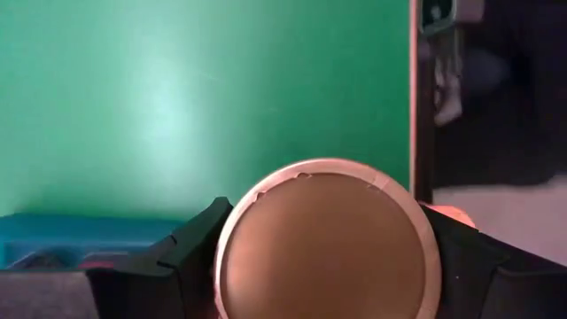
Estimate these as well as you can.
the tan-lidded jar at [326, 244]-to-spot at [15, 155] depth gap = 176 mm
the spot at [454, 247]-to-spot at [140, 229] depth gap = 175 mm
